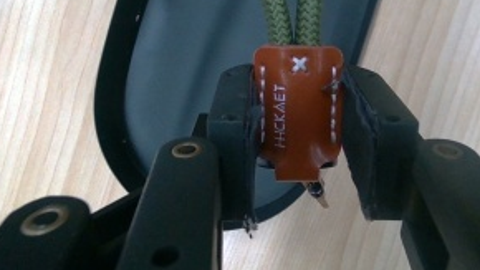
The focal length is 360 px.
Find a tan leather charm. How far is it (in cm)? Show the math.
Location: (297, 72)
Edge pixels: (297, 47), (297, 181)
Span in the image = 181 - 47 = 134 px
Actual span ~ 3.9 cm
Depth = focal length * actual span / span in the image = 360 * 3.9 / 134 = 10.5 cm
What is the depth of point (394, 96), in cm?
9.0
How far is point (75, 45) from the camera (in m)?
0.256
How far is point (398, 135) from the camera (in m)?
0.078
